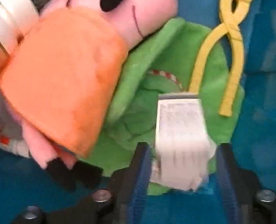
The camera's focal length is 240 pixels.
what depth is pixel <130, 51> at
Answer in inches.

8.4 in

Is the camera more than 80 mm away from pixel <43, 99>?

yep

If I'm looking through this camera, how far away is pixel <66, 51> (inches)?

6.7 in

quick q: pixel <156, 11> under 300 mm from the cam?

yep

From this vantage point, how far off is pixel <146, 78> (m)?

0.228 m

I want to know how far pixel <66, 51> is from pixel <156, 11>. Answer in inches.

3.4 in

